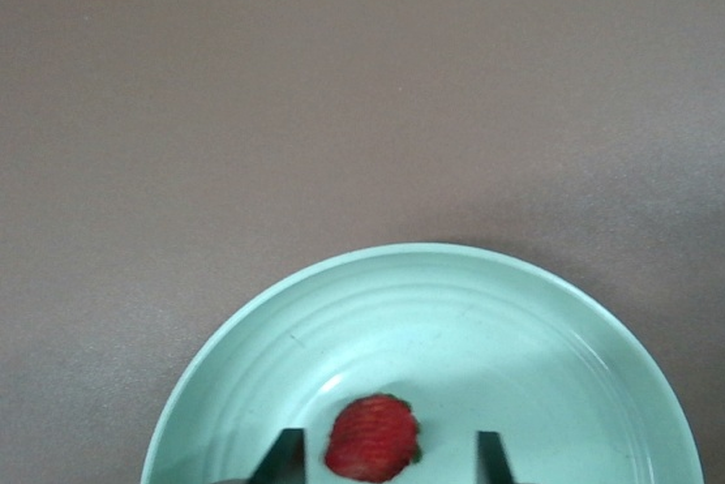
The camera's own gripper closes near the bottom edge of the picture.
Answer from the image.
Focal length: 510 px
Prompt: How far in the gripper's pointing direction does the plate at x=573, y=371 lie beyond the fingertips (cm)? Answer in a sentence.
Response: The along-axis distance from the fingertips to the plate at x=573, y=371 works out to 3.0 cm.

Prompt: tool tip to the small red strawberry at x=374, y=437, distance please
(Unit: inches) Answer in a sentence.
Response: Distance from the claw tips to the small red strawberry at x=374, y=437 is estimated at 0.5 in.

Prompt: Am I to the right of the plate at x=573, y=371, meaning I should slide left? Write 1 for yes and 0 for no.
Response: 0

